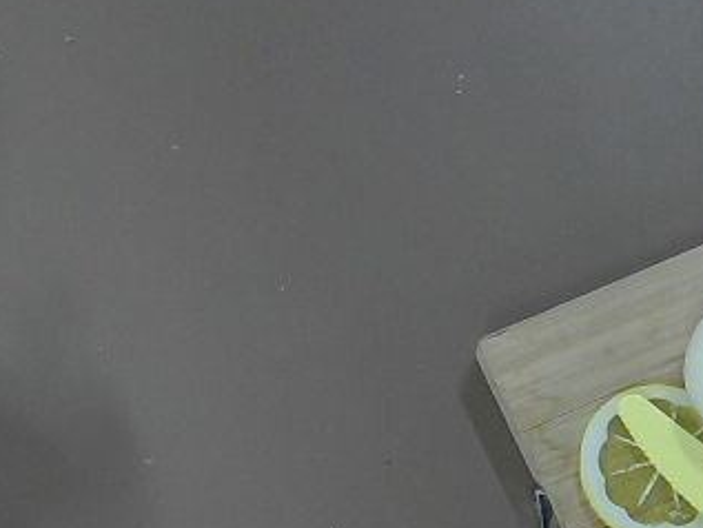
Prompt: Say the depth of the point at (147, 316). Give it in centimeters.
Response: 43.0

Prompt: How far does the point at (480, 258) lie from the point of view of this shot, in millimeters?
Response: 429

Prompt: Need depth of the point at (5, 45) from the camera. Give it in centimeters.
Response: 48.5

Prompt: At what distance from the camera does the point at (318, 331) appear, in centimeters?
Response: 42.2

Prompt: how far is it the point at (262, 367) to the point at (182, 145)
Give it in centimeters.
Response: 10.9

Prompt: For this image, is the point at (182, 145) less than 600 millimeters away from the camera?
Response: yes

